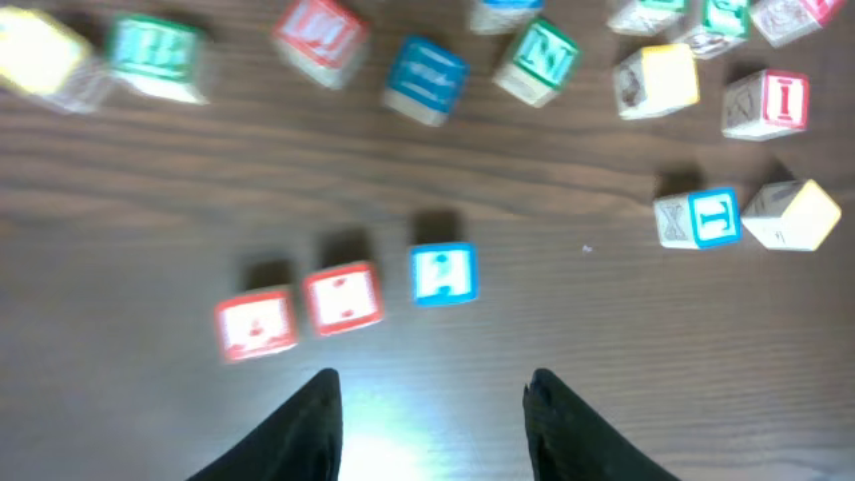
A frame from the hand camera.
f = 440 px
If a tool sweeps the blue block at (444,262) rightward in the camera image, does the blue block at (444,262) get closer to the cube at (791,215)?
yes
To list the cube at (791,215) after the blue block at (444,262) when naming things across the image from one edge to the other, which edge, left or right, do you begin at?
left
